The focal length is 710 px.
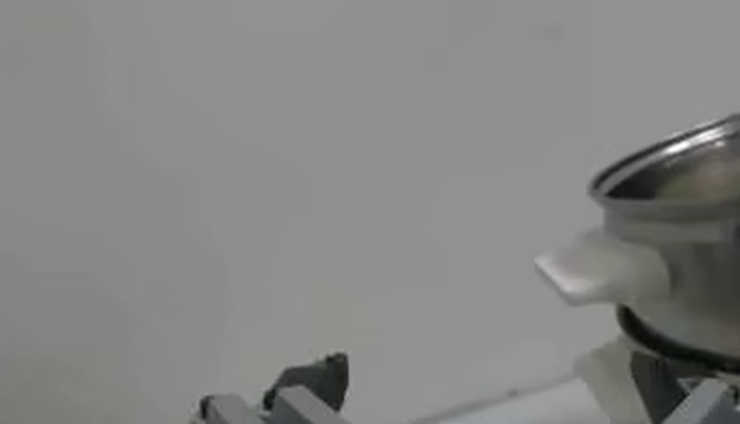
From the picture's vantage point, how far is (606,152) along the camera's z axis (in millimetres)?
652

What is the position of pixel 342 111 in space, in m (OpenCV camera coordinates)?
(-0.023, -0.093, 0.662)

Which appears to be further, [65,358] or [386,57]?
[65,358]

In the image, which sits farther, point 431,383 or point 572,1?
point 431,383

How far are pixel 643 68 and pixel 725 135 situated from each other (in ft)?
0.678

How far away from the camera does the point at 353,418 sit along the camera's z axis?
27.80 inches

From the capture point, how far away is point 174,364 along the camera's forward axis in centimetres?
70.8

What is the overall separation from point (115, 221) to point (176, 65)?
0.509 ft

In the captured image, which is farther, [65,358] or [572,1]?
[65,358]

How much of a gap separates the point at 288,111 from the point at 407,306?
0.214 meters

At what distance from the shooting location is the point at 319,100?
2.172 ft

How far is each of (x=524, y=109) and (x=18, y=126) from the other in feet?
1.516

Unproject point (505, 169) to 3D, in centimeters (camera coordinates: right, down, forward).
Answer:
(12.8, -4.0, 66.1)

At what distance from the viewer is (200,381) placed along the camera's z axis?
710mm

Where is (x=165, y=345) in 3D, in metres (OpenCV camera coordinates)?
(-0.192, 0.126, 0.706)

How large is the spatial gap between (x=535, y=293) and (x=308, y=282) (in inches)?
8.57

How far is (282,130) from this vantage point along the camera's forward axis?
2.192 feet

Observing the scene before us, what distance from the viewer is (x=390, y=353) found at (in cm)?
69.4

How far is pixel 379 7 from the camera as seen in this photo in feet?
2.118

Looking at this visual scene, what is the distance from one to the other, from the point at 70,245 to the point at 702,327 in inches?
23.00

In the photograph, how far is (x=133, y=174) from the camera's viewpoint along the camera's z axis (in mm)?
682
